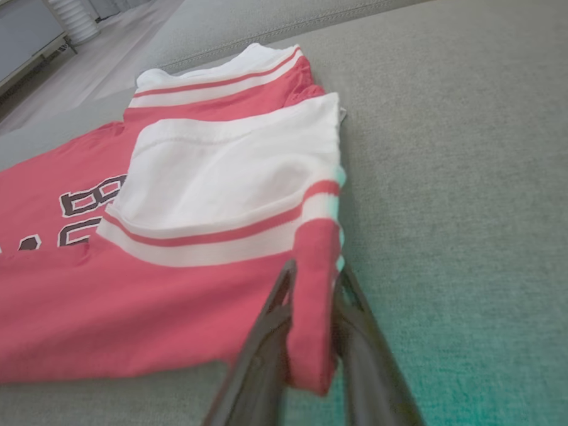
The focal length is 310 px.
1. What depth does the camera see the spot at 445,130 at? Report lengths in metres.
It's roughly 0.162 m from the lens.
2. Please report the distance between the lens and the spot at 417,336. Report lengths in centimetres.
About 10.7 cm from the camera.
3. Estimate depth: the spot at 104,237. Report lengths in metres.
About 0.175 m from the camera.
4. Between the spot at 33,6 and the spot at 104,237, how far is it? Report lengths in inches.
Around 129.8 in.
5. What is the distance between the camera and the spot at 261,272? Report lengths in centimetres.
Somewhere near 12.0 cm.
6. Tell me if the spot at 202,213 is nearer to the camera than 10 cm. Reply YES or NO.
NO.
